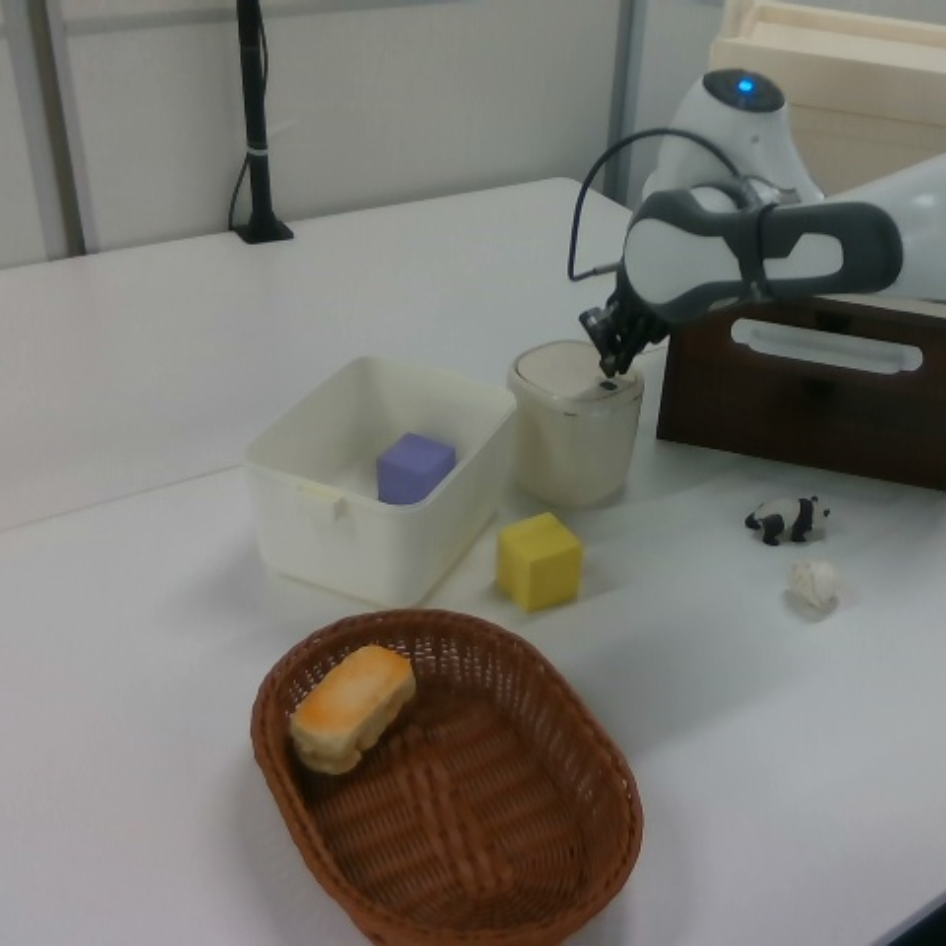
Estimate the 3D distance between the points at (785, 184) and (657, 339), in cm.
29.6
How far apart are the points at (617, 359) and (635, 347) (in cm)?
2.3
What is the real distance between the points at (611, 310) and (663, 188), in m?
0.154
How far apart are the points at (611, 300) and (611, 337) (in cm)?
6.2
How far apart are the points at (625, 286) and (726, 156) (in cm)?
18.9
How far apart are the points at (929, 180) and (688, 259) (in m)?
0.191
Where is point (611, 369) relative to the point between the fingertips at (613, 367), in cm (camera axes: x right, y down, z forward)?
-0.2, 0.4, -2.1
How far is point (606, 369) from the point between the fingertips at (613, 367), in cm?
2.2
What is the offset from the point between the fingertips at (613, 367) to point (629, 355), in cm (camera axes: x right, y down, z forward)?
1.6, -1.0, -1.9
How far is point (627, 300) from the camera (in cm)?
112.6
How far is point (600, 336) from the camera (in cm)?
115.3
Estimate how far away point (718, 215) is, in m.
0.880
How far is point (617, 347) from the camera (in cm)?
119.2
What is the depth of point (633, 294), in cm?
111.7
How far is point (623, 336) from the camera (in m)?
1.178
